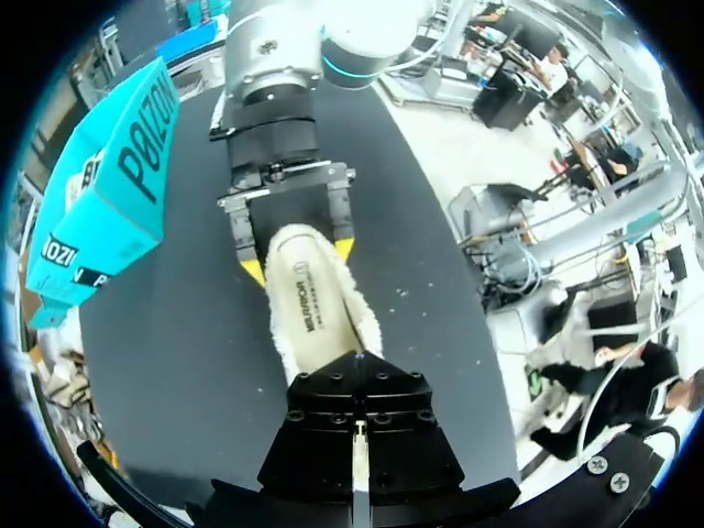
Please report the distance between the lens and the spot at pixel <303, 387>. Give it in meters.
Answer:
roughly 0.077 meters
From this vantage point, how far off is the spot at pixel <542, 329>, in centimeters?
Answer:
roughly 78.2 centimeters
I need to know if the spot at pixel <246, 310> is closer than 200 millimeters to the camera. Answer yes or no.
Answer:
no
